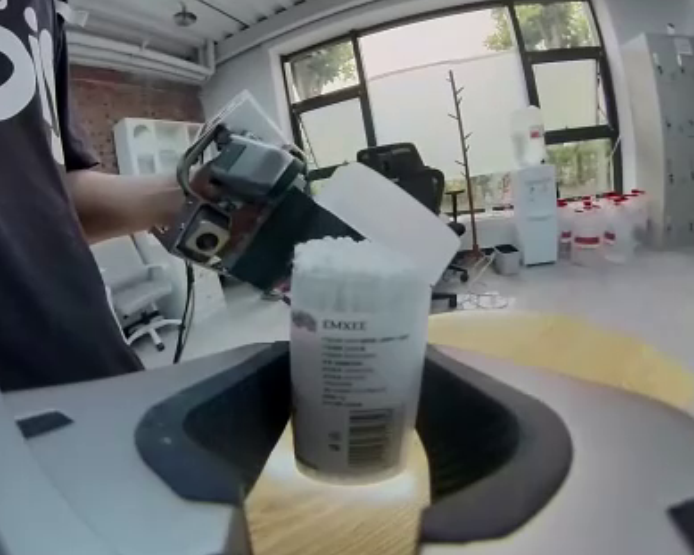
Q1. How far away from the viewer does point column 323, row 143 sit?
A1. Depth: 2.868 meters.

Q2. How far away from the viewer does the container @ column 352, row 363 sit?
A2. Depth: 0.086 meters.

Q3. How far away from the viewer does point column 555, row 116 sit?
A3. Depth: 1.965 meters.

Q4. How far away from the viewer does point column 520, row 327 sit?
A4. Depth: 0.433 meters.

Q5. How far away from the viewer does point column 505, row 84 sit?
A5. Depth: 1.974 meters.

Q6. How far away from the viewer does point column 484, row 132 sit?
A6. Depth: 2.262 meters.

